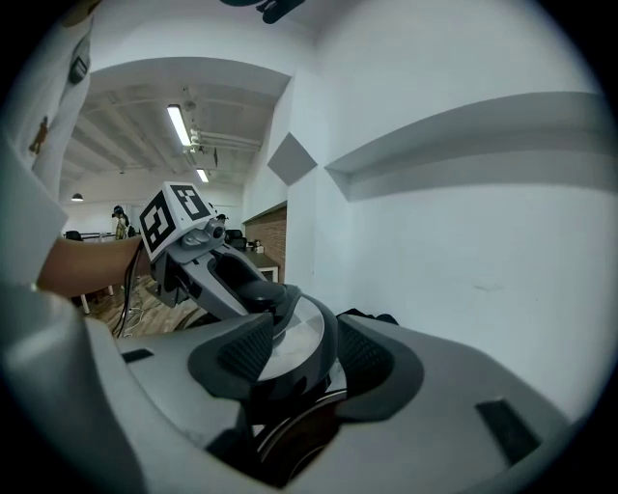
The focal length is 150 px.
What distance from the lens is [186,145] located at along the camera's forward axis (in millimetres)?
1996

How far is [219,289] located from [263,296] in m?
0.048

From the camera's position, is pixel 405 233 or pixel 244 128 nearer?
pixel 405 233

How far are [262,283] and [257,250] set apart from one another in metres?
2.413

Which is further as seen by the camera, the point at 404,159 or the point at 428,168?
the point at 404,159

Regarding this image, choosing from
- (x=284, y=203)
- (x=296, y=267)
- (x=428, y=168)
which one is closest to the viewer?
(x=428, y=168)

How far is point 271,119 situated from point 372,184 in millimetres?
2144

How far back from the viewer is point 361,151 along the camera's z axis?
0.467 m

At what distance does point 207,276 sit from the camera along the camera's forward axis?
0.456ft

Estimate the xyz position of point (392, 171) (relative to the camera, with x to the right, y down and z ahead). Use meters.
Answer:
(0.333, -0.286, 0.493)

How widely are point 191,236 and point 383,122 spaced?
557 millimetres

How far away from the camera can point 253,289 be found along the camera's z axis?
17.2 centimetres

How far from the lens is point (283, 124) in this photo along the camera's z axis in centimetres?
62.4

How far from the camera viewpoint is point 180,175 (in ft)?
11.066

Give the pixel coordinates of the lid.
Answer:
(294, 339)

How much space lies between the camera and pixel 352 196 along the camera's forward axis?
27.22 inches

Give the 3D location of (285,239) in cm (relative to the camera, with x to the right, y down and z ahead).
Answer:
(-24.1, -4.6, 156.4)

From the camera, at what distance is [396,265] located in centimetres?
50.2
